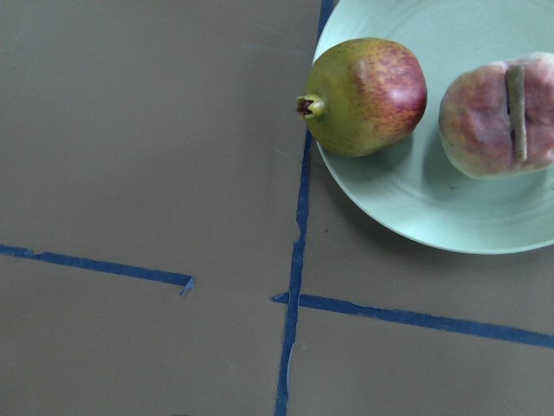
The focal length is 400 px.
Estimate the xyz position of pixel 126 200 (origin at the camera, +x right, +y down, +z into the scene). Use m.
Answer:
(-0.141, -0.006, 0.374)

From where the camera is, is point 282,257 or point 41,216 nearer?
point 282,257

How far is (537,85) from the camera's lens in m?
0.21

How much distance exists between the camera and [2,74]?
1.399ft

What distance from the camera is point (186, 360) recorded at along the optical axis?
349 millimetres

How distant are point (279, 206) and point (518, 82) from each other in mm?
186

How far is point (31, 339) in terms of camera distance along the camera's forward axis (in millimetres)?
398

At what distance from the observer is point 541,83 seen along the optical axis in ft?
0.70

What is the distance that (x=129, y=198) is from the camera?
1.225ft

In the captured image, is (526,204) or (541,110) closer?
(541,110)

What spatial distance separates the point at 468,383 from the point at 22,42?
0.52 meters

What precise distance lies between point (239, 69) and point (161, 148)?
3.94 inches

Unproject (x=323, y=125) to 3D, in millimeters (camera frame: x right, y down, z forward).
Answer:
(29, -52, 255)

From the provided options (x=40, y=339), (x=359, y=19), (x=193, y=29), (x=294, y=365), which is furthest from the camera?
(x=40, y=339)

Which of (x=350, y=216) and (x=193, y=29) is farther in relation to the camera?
(x=193, y=29)

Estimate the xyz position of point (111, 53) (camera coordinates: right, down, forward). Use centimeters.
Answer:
(-16.2, -14.8, 38.7)

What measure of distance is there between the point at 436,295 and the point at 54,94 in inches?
15.85

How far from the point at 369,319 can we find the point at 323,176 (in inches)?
4.60

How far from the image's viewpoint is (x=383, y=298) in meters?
0.30

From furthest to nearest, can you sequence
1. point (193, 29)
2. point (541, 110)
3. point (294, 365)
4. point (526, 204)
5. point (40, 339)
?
point (40, 339)
point (193, 29)
point (294, 365)
point (526, 204)
point (541, 110)

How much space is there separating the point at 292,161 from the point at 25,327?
317mm

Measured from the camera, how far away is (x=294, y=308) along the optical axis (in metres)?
0.32

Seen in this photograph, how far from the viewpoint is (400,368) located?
0.30 meters
